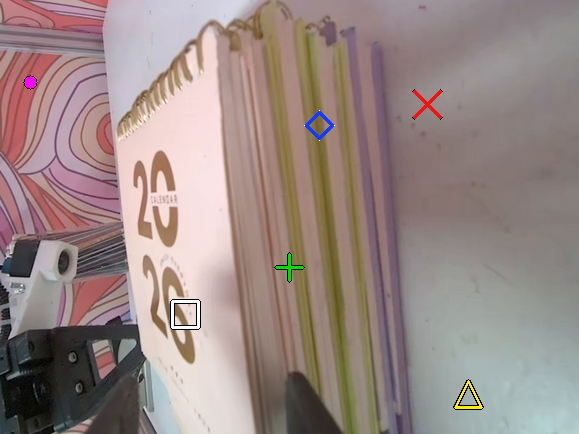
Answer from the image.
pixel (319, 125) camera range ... 0.122 metres
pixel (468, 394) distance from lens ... 0.142 metres
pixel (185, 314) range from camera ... 0.141 metres
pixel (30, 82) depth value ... 0.625 metres
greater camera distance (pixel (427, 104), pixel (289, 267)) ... pixel (427, 104)
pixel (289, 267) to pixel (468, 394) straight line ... 0.078 metres
